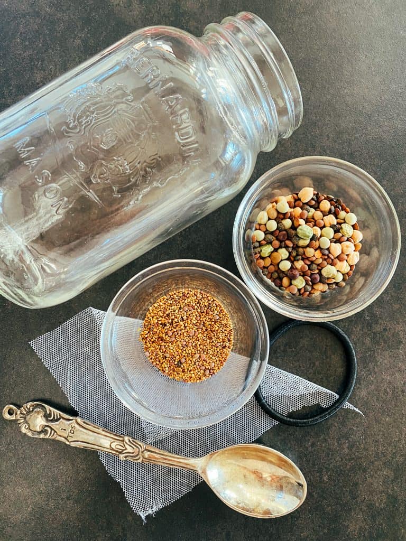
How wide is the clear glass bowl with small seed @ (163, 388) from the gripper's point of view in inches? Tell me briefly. 4 inches or so.
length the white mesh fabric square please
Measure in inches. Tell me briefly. around 8 inches
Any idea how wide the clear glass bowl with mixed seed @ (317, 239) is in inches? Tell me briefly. About 4 inches.
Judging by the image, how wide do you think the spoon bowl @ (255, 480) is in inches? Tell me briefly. Looks like 2 inches.
